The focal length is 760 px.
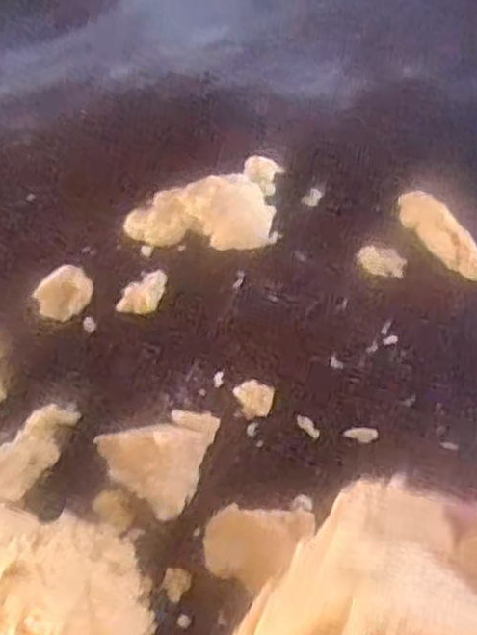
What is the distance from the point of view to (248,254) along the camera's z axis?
579 mm

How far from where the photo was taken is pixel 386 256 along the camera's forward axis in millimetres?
560

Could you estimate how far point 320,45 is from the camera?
0.738 metres

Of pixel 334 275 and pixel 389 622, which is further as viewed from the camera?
pixel 334 275

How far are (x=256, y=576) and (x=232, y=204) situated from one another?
266 millimetres

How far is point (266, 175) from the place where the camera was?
23.99 inches

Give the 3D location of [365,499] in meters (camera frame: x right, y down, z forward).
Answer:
(0.055, 0.077, 0.331)

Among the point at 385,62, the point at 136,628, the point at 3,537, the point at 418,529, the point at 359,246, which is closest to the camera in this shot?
the point at 418,529

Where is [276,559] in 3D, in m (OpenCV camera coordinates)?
(0.022, 0.136, 0.448)

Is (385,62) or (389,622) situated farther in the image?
(385,62)

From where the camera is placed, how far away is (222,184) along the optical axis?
57.4 centimetres

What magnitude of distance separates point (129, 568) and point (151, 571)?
0.057ft

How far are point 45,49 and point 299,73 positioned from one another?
10.53 inches

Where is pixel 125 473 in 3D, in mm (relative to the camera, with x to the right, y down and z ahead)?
(-69, 95, 484)

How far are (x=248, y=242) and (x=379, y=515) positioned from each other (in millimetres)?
298

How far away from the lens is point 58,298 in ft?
1.873

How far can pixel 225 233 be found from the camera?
1.901 feet

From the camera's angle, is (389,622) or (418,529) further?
(418,529)

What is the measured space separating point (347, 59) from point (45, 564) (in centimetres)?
52.6

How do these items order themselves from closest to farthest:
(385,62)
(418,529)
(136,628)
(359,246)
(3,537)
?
1. (418,529)
2. (3,537)
3. (136,628)
4. (359,246)
5. (385,62)

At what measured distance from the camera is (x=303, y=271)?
57.6cm

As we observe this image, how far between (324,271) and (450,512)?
26.9cm

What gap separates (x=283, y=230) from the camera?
584 mm
